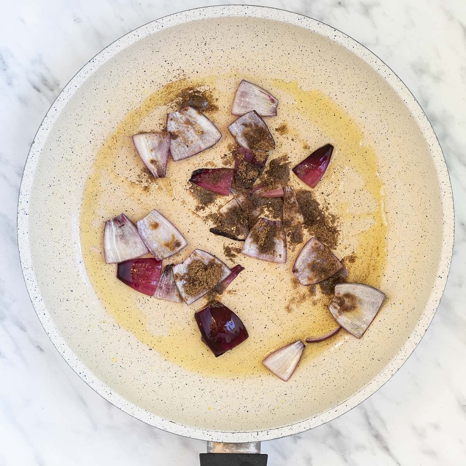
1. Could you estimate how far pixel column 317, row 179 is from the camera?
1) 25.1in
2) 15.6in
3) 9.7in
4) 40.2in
2
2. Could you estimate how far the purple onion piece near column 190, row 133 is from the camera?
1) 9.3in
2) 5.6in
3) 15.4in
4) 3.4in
3
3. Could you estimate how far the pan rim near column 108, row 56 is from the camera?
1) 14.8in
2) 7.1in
1
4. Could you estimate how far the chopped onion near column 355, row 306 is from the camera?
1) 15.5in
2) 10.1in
1
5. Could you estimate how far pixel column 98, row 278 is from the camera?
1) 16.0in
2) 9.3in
1
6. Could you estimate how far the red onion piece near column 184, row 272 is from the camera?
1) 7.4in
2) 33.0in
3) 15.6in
3
